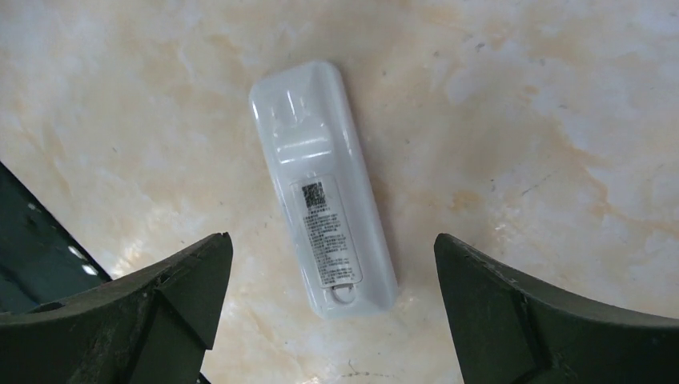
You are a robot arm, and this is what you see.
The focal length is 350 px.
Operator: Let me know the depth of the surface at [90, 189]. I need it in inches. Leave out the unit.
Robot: 9.2
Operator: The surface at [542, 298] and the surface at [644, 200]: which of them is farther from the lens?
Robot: surface at [644, 200]
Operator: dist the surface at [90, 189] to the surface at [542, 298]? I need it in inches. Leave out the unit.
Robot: 10.5
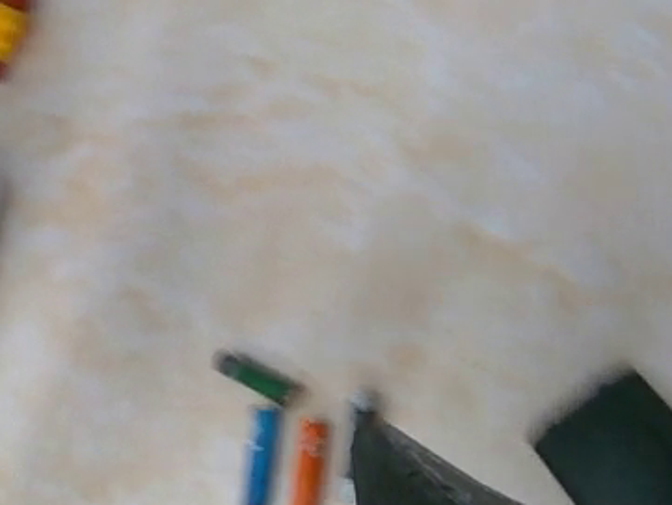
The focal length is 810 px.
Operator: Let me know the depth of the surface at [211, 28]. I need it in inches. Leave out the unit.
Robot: 16.0
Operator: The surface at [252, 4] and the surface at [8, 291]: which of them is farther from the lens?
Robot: surface at [8, 291]
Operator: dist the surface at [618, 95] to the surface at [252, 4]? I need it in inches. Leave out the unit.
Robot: 7.1
